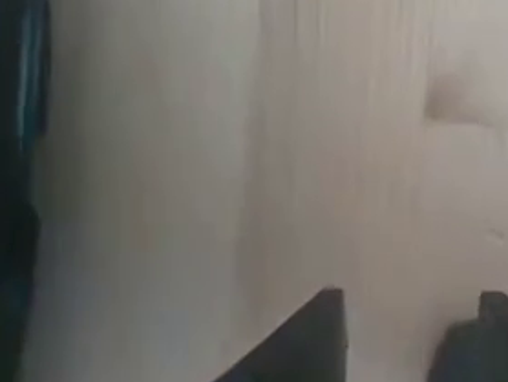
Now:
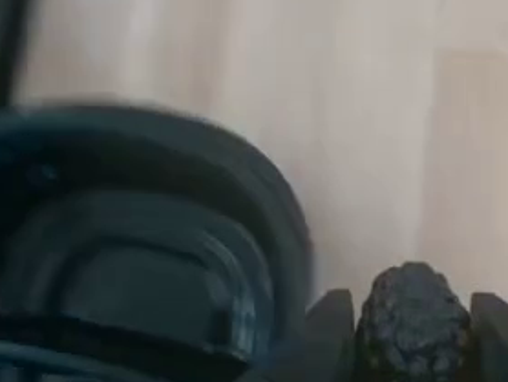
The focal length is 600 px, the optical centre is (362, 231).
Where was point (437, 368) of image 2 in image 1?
moved
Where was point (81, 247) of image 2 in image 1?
out of view
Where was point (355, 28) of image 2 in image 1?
out of view
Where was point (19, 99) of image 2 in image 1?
out of view
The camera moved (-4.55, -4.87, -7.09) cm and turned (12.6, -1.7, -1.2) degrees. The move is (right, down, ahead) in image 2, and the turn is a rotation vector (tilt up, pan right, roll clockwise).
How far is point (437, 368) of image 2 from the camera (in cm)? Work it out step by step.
In image 1: it moved, so can't triangulate
Depth by eye ≈ 8.8 cm
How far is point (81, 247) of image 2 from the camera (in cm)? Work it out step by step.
In image 1: out of view, so can't triangulate
Depth by eye ≈ 24.6 cm
